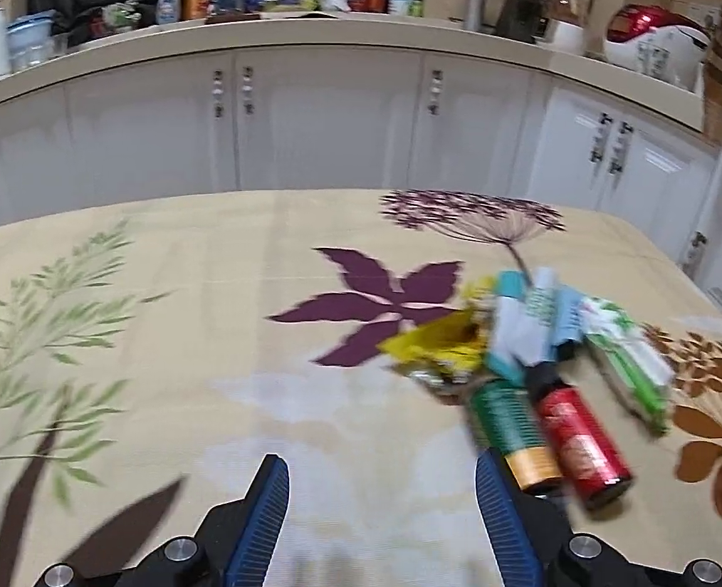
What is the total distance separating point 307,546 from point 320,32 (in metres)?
0.994

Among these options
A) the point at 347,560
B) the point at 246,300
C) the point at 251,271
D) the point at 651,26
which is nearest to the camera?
the point at 347,560

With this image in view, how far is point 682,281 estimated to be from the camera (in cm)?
30.3

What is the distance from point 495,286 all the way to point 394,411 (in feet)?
0.319

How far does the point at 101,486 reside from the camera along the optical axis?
0.142m

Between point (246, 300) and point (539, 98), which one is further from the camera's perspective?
point (539, 98)

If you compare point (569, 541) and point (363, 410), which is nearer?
point (569, 541)

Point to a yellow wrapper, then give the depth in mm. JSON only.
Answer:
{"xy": [436, 347], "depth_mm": 203}

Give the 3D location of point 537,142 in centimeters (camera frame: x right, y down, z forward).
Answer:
(47.7, -43.0, 108.9)

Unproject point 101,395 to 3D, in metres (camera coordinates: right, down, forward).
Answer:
(-0.127, 0.045, 0.182)

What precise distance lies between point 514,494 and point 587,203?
0.985 m

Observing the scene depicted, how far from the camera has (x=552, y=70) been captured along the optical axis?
94.0 centimetres

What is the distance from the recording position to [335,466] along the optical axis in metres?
0.161

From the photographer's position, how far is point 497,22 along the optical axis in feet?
4.259

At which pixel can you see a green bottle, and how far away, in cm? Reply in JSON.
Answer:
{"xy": [508, 426], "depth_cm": 15.6}

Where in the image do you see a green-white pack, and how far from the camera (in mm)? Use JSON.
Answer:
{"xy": [625, 355], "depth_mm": 190}

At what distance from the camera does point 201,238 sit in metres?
0.311

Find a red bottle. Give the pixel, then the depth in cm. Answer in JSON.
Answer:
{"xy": [579, 440], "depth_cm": 15.2}

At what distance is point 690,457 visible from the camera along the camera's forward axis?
161 mm

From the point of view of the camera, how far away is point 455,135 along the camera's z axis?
1064 mm

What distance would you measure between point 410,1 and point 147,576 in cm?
169.4
